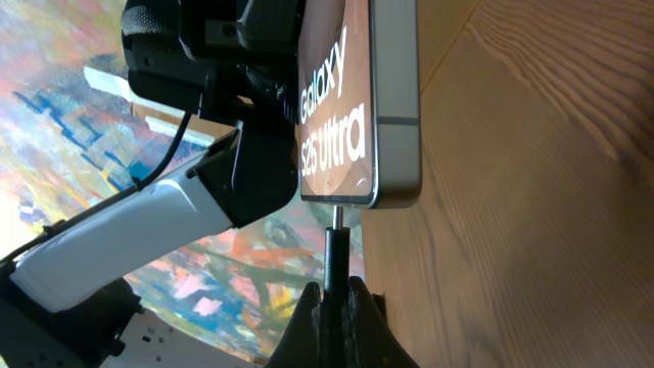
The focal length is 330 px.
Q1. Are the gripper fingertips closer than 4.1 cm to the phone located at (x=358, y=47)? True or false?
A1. false

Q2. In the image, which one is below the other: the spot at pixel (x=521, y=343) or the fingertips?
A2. the spot at pixel (x=521, y=343)

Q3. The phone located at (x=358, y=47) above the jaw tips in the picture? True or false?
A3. true

